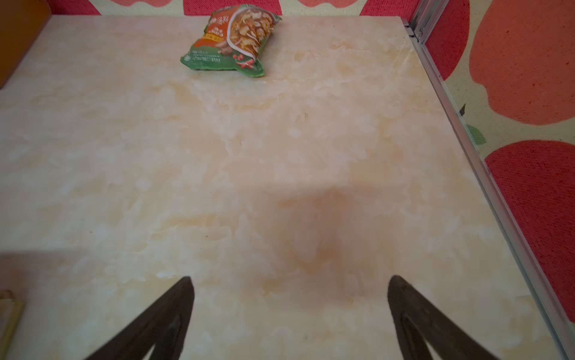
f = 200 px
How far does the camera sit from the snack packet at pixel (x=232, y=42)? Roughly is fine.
I'd estimate 28 centimeters.
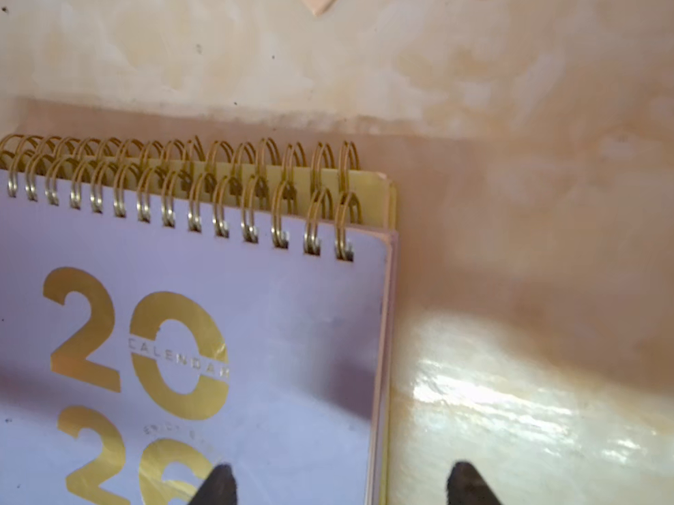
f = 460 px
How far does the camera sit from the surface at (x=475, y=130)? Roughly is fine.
I'd estimate 11 centimeters.
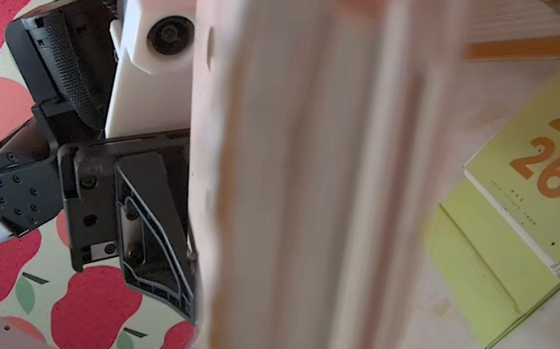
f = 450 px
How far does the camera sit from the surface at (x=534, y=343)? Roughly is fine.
I'd estimate 33 centimeters.
